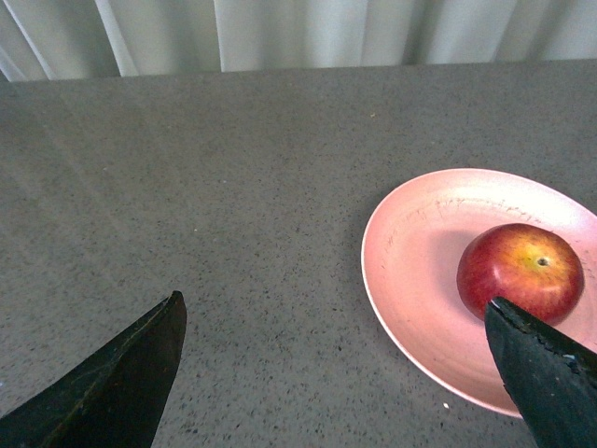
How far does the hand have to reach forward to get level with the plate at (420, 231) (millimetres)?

227 mm.

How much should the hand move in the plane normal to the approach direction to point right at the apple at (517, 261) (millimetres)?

Right 141 mm and down 75 mm.

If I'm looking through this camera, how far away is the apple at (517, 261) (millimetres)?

251 mm.

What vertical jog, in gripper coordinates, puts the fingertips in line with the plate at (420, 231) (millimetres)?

Down 109 mm.

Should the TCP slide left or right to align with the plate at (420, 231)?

Right.

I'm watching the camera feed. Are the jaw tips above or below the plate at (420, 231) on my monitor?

Below.

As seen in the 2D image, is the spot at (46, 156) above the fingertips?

Yes.

